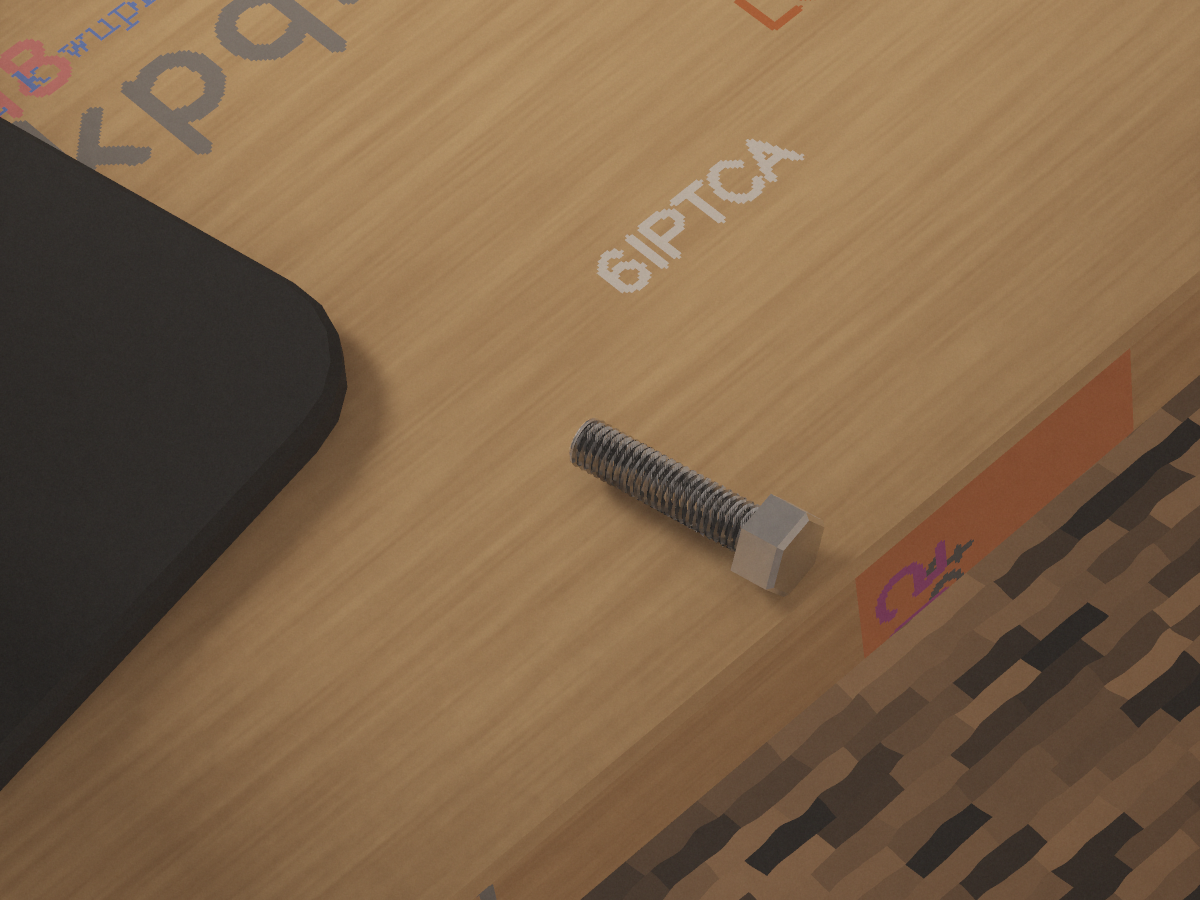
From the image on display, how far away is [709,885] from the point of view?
201.5 centimetres

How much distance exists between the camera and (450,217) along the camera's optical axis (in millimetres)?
1031

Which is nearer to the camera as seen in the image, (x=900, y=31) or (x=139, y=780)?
(x=139, y=780)

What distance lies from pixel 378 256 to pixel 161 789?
12.4 cm

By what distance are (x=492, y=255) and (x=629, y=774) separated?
120 millimetres

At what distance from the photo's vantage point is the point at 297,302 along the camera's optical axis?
1010 millimetres

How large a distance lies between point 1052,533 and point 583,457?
3.695ft

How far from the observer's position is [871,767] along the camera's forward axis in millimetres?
2039

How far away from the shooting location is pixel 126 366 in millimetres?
1005

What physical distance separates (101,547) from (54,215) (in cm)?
8.0

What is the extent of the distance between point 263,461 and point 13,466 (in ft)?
0.154

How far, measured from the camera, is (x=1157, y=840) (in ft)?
6.582

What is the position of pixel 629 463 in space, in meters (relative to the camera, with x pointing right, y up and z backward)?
(0.005, -0.002, -0.978)

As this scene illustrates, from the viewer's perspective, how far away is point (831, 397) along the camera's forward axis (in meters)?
0.996

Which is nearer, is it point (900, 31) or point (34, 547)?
point (34, 547)

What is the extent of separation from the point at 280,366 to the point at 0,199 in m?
0.072

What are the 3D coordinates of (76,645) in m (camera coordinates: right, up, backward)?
(-0.094, -0.035, -0.968)

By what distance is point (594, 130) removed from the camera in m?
1.040

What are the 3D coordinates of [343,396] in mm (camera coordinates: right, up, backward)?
(-48, 10, -1004)

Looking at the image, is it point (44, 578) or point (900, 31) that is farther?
point (900, 31)

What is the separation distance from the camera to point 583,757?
95.5cm
